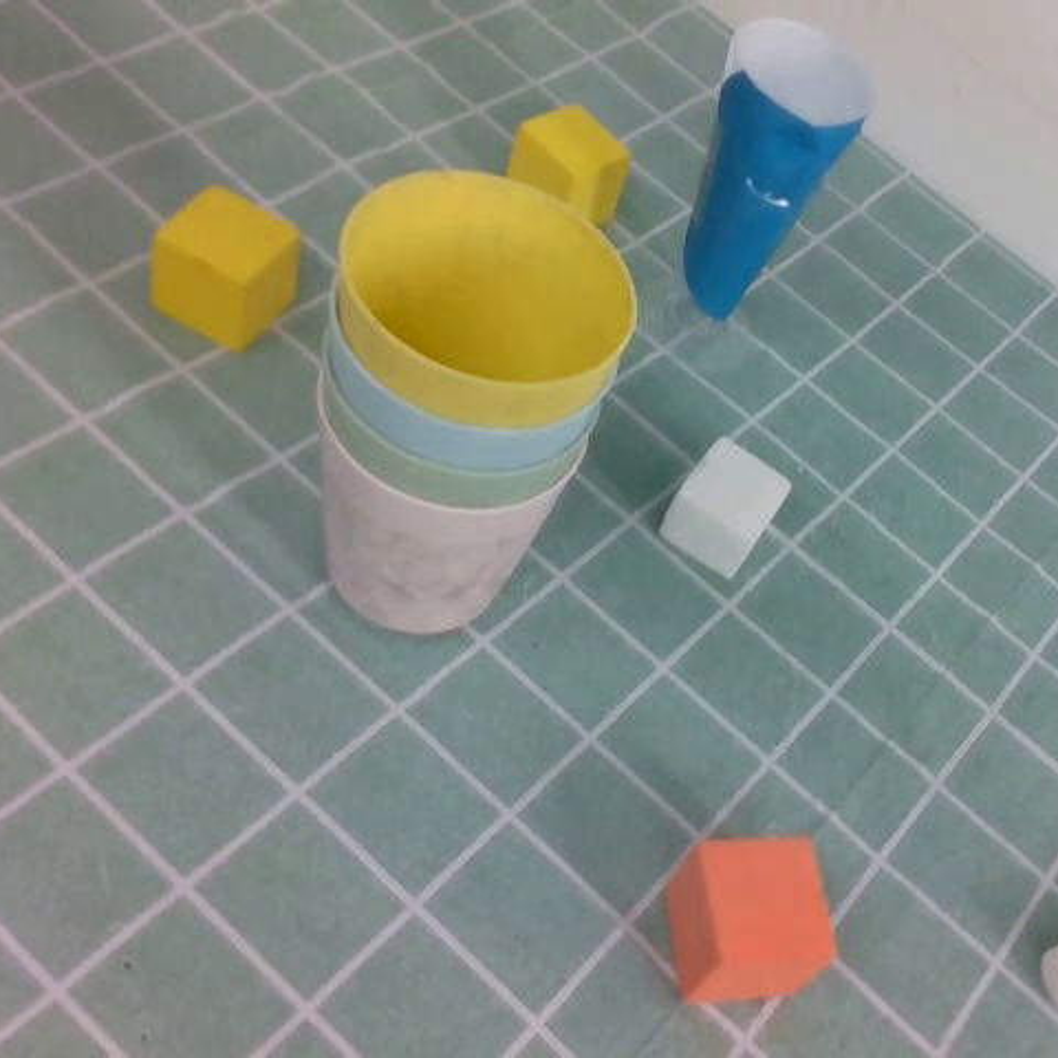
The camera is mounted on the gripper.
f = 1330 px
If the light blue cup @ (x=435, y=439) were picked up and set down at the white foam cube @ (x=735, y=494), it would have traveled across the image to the right.
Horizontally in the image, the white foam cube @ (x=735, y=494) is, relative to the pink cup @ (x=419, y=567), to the right.
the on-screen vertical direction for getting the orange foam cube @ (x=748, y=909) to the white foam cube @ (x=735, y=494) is up
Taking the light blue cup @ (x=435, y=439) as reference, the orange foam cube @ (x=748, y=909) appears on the right side in the photo.
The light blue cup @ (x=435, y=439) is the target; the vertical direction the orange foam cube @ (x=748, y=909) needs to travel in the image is up.
